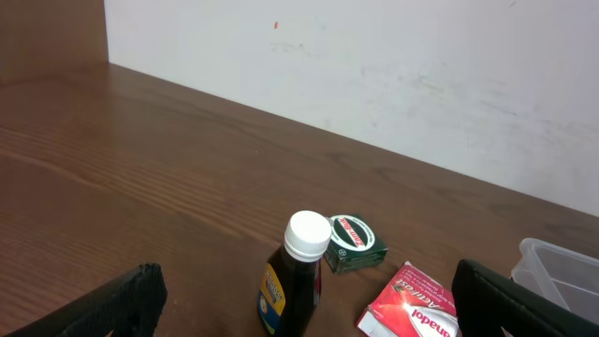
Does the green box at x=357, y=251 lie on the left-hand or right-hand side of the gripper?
Hmm, right.
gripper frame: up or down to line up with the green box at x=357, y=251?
To aim directly at the green box at x=357, y=251, the end effector must shift, in its own frame, down.
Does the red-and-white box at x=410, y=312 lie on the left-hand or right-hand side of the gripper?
Hmm, right.
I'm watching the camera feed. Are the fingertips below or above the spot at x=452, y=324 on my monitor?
The fingertips appear above the spot at x=452, y=324 in the photo.
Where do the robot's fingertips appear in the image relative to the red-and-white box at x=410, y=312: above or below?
The robot's fingertips appear above the red-and-white box at x=410, y=312 in the image.
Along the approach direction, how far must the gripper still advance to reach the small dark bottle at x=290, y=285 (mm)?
That'd be 81 mm.
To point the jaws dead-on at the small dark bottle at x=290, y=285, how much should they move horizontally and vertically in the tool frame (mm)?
Move the gripper 7 mm to the left and 91 mm down.
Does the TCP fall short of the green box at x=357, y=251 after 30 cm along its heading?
No
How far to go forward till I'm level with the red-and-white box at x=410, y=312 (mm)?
106 mm ahead.
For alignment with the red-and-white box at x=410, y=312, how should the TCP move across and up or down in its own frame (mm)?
In the tool frame, pointing the fingers straight at the red-and-white box at x=410, y=312 calls for a shift of 92 mm to the right and 148 mm down.
